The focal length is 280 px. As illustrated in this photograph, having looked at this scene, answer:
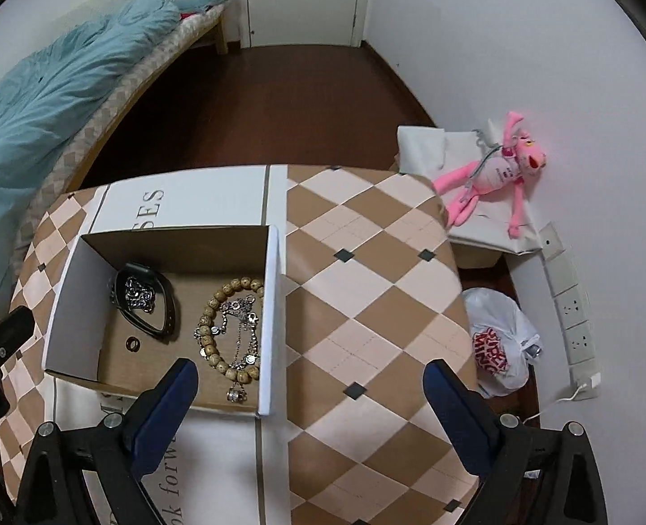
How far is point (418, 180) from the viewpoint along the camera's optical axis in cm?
32.1

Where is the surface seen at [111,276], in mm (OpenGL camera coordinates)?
(-208, -10, -215)

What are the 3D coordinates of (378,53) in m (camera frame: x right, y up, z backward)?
(0.403, 1.470, -1.507)

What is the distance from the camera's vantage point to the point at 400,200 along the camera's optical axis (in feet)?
0.982

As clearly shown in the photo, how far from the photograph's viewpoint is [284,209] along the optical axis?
280mm

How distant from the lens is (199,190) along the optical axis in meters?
0.287

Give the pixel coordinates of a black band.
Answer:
(168, 310)

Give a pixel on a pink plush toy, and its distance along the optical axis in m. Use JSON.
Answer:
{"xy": [495, 175], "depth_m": 0.599}

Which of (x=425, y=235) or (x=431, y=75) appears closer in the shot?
(x=425, y=235)

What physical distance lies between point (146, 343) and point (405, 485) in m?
0.253

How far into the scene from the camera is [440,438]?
0.183 m

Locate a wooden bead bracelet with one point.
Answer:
(215,300)

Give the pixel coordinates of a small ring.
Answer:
(133, 344)

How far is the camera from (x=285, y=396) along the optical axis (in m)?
0.195

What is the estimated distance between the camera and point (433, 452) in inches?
6.95

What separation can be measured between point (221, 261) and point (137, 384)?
134 mm

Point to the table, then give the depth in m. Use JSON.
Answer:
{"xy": [379, 292], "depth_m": 0.244}

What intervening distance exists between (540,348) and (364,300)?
1.896 ft

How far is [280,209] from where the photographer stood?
280 mm

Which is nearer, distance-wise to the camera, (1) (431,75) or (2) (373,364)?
(2) (373,364)

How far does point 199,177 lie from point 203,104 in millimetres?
1201

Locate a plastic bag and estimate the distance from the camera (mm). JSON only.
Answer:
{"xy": [498, 341], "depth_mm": 496}

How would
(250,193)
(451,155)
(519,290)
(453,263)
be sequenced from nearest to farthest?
1. (453,263)
2. (250,193)
3. (519,290)
4. (451,155)
